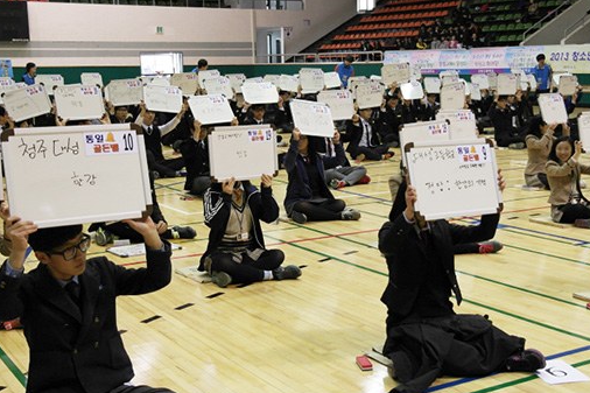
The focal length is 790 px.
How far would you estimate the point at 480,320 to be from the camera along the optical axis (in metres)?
5.32

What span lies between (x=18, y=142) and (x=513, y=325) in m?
4.02

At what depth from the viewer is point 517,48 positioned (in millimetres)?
25487

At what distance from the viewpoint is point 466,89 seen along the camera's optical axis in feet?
68.0

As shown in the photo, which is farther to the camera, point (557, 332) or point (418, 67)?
point (418, 67)

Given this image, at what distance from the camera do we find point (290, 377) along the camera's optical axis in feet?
17.3

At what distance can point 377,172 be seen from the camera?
51.8 ft

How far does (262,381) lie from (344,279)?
2728 millimetres

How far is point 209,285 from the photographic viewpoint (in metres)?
7.80

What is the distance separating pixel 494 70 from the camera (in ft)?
85.2

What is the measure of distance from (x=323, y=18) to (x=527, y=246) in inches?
1235

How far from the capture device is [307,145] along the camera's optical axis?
10.3m

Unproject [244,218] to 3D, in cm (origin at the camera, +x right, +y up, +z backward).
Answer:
(-51, -22, -793)

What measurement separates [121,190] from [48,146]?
425 millimetres

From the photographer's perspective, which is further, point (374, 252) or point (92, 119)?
point (92, 119)

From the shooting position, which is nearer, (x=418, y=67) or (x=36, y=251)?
(x=36, y=251)

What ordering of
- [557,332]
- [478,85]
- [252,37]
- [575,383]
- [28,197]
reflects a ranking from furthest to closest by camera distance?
[252,37], [478,85], [557,332], [575,383], [28,197]

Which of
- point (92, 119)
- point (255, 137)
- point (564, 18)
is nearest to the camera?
point (255, 137)

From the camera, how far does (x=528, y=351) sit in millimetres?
5236

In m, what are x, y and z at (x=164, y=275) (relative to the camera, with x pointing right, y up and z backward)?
(-0.67, -0.41, -4.14)

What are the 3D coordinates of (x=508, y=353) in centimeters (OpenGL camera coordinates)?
(144, -106, -522)

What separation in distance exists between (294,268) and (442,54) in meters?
21.7

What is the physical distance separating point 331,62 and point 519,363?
28066mm
